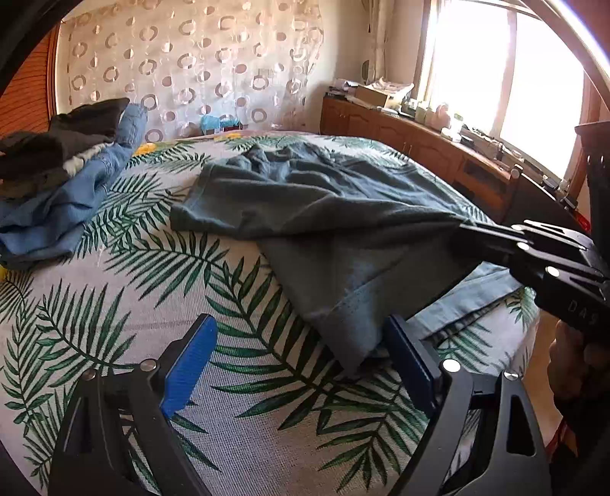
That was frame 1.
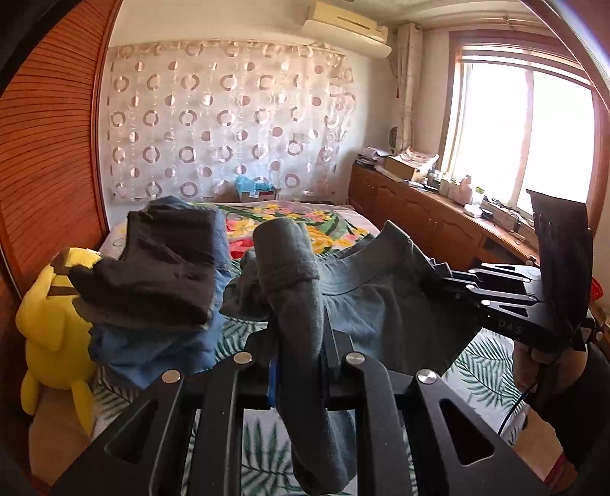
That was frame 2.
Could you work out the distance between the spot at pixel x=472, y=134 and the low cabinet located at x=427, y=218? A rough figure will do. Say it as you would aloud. forty inches
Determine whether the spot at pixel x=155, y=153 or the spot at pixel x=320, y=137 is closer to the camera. the spot at pixel x=155, y=153
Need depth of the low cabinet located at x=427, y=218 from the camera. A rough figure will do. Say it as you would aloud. sixty-three inches
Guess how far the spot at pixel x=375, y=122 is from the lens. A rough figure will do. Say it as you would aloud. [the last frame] eighty-five inches
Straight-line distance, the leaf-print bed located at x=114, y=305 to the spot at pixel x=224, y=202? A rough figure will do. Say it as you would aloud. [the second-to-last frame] five inches
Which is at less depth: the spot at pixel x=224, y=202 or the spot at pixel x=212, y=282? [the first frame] the spot at pixel x=212, y=282
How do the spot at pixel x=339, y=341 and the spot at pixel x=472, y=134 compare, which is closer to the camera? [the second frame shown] the spot at pixel x=339, y=341
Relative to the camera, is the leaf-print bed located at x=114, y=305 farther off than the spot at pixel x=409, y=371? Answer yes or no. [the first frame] yes
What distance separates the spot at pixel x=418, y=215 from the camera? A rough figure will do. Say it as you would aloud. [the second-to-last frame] five inches
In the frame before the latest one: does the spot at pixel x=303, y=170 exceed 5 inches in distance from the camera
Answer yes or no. yes
